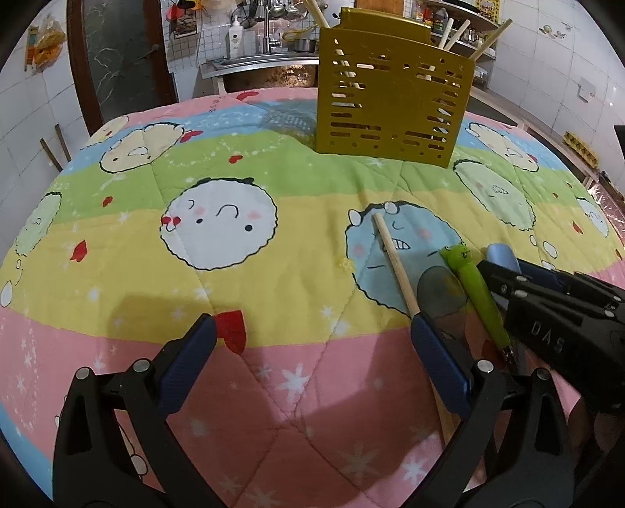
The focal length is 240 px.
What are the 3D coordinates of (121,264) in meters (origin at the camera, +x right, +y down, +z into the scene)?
(-0.141, 0.011, 0.137)

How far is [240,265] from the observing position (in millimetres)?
144

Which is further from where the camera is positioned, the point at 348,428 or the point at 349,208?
the point at 349,208

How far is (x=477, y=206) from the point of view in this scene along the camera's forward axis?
18.8 centimetres

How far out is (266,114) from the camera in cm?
28.6

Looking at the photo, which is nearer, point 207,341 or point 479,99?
point 207,341

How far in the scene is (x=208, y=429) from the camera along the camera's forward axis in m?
0.084

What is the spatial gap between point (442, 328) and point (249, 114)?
32.7cm

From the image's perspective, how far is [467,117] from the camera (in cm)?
35.0

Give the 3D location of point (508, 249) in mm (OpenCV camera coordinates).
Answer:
(154, 0, 144)

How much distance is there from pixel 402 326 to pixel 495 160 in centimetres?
30.5

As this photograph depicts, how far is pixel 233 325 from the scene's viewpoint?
0.120 metres

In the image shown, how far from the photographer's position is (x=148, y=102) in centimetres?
101.4

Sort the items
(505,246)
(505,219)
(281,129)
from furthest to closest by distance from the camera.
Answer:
(281,129) → (505,219) → (505,246)

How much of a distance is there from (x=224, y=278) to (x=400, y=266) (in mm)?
107

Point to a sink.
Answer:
(270,59)

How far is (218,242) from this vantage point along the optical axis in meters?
0.154

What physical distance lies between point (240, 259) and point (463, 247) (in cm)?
14.8
